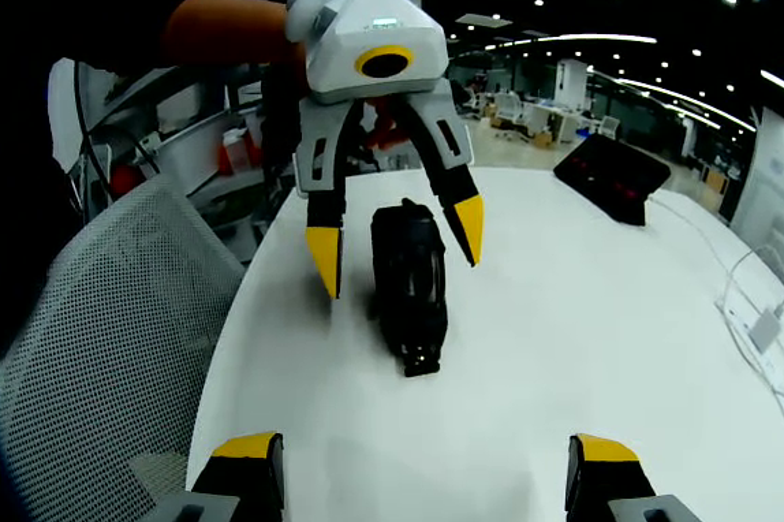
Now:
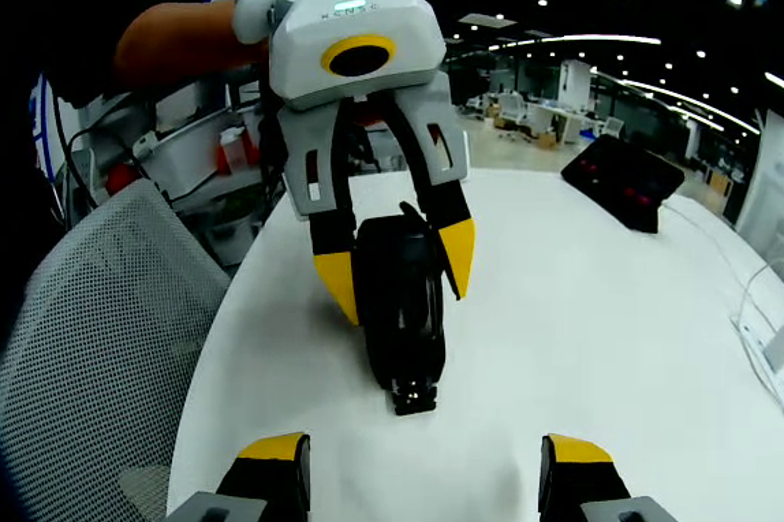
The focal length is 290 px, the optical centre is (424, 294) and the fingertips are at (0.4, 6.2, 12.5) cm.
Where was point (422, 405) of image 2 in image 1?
[428, 366]
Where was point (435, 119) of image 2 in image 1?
[442, 116]
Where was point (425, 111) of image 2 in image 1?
[433, 110]
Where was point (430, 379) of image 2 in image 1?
[434, 345]
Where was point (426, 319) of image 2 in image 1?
[432, 289]
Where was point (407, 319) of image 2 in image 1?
[417, 287]
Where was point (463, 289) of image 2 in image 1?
[477, 255]
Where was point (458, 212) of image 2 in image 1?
[468, 190]
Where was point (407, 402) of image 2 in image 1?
[415, 364]
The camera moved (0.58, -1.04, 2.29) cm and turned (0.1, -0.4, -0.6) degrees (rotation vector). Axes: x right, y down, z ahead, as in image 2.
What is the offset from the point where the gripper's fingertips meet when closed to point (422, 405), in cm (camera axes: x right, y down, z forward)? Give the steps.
Match in image 1: (428, 366)
Lens distortion: too large to triangulate
Depth ≈ 16.0 cm
Right of the camera ≈ -0.1 cm
Down from the camera ≈ 6.5 cm
From the fingertips = (right, down, depth) - fingertips = (-0.1, 6.5, 16.0) - (0.4, 6.2, 12.5) = (-0.5, 0.3, 3.5) cm
Between the fingers? no
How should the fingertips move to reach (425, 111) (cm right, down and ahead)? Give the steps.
Match in image 1: (433, 110)
Lens distortion: too large to triangulate
Depth ≈ 13.1 cm
Right of the camera ≈ 0.0 cm
Down from the camera ≈ -9.6 cm
From the fingertips = (right, down, depth) - fingertips = (0.0, -9.6, 13.1) - (0.4, 6.2, 12.5) = (-0.4, -15.8, 0.6) cm
Between the fingers? no
